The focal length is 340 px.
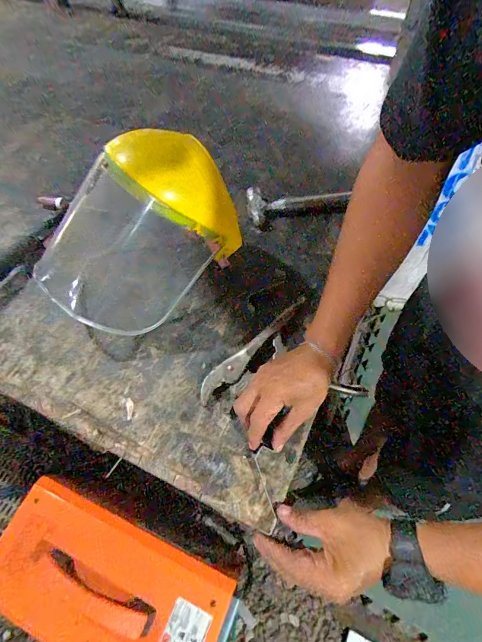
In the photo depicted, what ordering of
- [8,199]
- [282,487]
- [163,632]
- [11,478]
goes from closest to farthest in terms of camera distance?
[282,487] → [163,632] → [8,199] → [11,478]

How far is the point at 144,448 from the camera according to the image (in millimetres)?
429

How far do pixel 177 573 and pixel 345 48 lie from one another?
1780 millimetres

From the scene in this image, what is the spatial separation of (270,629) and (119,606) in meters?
0.67

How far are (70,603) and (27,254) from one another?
56.3 centimetres

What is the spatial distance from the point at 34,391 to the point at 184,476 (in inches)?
9.54

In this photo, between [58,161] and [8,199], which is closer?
[8,199]

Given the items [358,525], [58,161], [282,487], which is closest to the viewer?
[358,525]

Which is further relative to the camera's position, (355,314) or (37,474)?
(37,474)

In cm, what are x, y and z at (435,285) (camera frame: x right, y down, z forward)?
(22.4, -4.1, 39.1)

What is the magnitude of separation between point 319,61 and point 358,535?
119.9cm

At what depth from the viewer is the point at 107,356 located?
0.50 m

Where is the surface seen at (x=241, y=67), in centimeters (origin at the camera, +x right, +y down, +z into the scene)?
(0.2, -70.9, 95.6)

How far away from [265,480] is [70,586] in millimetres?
401

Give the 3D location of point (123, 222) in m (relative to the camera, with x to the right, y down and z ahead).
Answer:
(-0.164, -0.138, 0.476)

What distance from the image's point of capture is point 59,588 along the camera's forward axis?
53.9 centimetres

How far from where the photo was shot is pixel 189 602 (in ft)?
1.71

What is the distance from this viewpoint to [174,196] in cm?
41.1

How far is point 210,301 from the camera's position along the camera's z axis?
1.800 feet

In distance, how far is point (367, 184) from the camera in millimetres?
358

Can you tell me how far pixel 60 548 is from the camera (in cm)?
57.5

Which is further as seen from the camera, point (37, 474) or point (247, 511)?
point (37, 474)

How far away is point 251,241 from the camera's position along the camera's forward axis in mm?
616
